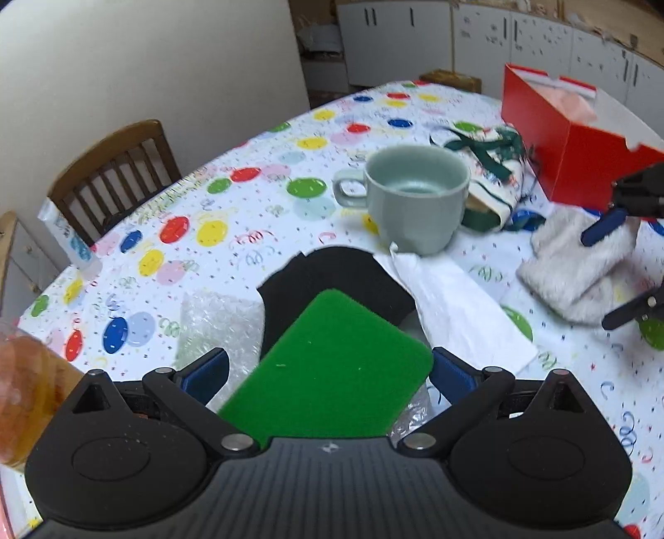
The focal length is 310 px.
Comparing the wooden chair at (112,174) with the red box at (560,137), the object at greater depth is the wooden chair.
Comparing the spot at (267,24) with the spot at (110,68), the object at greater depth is the spot at (267,24).
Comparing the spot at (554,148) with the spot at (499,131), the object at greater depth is the spot at (499,131).
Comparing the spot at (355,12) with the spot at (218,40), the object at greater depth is the spot at (355,12).
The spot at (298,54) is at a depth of 111.7 cm.
